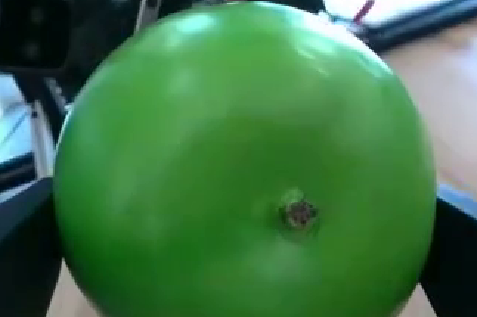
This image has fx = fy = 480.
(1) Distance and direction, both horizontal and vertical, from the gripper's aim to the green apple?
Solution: 0.4 cm left and 1.8 cm up
